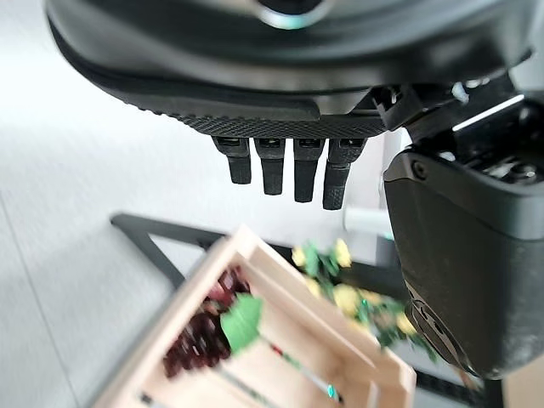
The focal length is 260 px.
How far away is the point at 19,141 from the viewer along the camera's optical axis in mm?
439

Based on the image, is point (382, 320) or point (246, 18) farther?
point (382, 320)

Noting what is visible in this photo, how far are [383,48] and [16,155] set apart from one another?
619mm

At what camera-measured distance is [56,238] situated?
0.496 metres

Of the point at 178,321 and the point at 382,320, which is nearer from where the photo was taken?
the point at 178,321

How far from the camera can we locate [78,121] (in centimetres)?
51.2

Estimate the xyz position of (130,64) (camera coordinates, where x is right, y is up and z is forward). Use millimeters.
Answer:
(-31, 30, 53)

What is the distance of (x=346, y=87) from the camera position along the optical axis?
0.055 metres

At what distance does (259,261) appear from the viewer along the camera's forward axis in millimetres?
371

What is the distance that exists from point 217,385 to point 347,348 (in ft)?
0.716

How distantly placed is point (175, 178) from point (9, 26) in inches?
15.73

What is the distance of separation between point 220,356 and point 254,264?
4.91 inches

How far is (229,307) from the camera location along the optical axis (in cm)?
33.6

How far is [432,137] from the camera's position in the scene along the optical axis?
0.218 ft

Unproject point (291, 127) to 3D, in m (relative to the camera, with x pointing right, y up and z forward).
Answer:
(0.003, 0.028, 0.085)

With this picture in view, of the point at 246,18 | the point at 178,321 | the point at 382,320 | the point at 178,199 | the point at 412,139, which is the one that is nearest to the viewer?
the point at 246,18

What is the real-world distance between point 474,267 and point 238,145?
0.111 metres

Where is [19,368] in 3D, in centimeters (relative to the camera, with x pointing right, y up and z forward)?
(-48.1, -28.5, 45.4)

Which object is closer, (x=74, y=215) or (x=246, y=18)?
(x=246, y=18)

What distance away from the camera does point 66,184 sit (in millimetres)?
504

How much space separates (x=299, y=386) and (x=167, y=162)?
1.951 ft

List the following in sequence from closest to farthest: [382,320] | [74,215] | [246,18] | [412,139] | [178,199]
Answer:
[246,18] < [412,139] < [382,320] < [74,215] < [178,199]

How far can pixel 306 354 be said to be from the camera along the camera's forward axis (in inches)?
17.50
